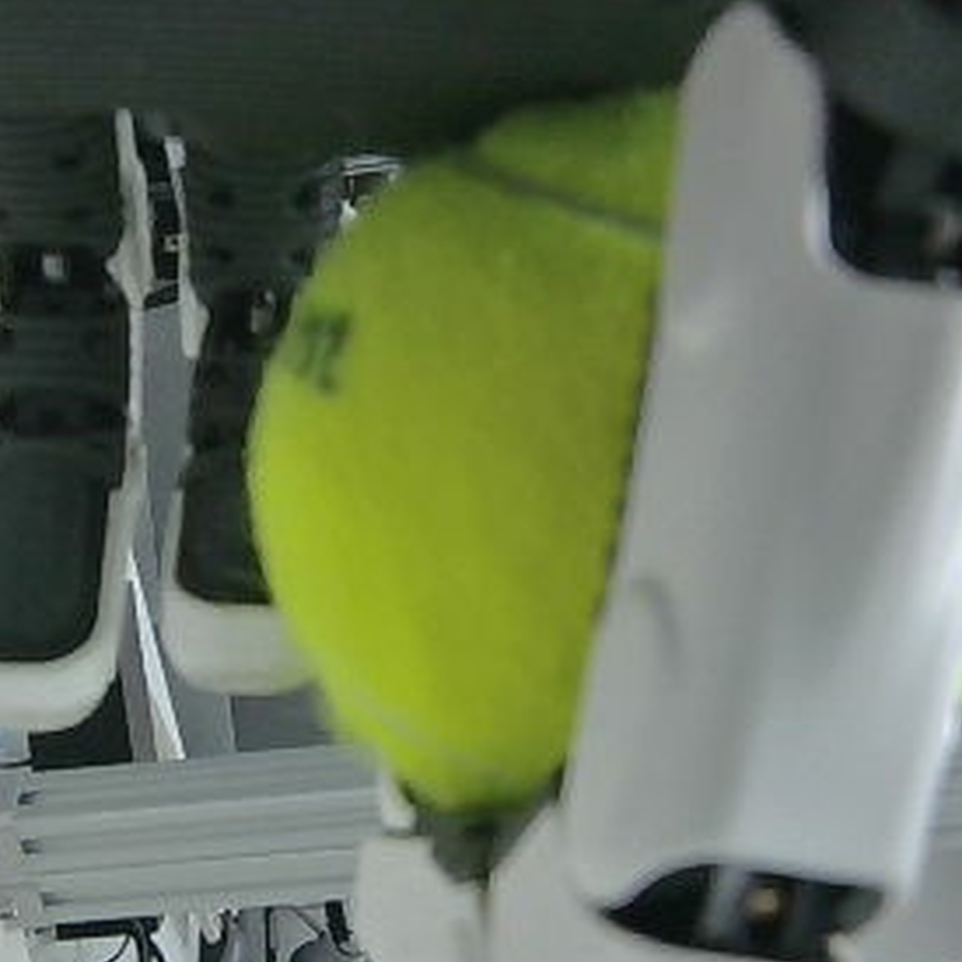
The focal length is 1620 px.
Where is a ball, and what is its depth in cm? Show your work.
Position in the image: (501, 508)
Opposite edges: (388, 772), (494, 123)
Span in pixels = √((494 - 388)² + (772 - 123)²) = 658 px
Actual span ≈ 4.3 cm
Distance = focal length × actual span / span in pixels = 1620 × 4.3 / 658 = 10.6 cm
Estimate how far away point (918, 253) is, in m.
0.077
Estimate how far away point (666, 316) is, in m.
0.084
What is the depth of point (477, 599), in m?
0.100
